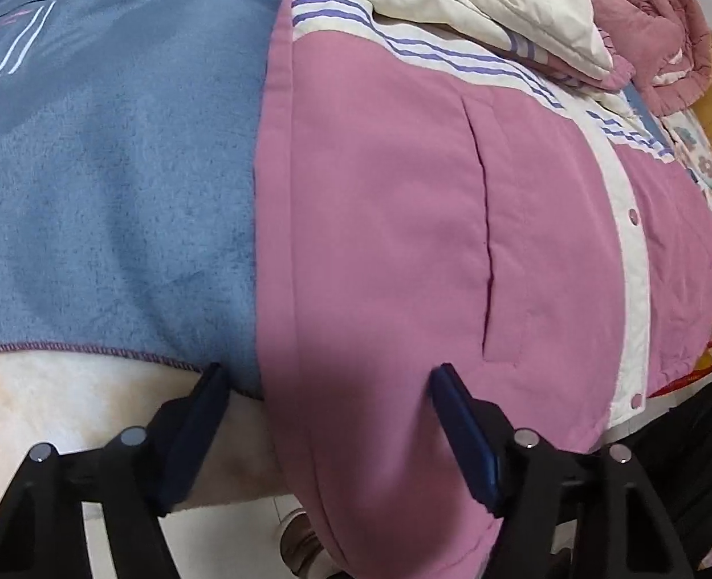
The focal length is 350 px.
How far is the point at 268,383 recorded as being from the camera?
0.10m

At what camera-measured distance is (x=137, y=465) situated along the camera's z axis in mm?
60

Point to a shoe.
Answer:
[296,537]

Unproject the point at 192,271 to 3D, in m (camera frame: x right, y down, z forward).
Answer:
(-0.052, -0.006, 0.103)

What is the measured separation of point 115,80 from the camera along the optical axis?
4.23 inches

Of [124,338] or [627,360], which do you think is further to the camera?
[627,360]

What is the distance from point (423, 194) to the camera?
125mm

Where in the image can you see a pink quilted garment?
(655, 11)

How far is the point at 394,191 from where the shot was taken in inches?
4.69

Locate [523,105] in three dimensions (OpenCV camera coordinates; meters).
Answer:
(0.109, -0.115, 0.183)

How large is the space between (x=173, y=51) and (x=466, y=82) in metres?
0.16

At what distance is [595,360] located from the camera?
0.17 m

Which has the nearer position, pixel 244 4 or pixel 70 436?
pixel 70 436

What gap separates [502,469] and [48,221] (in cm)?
15.5

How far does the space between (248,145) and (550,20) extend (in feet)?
0.90

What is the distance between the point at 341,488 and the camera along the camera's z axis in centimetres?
10.3

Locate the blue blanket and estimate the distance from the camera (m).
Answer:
(73,170), 0.091 m

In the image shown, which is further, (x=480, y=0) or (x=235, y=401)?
(x=480, y=0)

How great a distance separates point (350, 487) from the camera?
10.4cm

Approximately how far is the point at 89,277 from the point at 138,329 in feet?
0.08
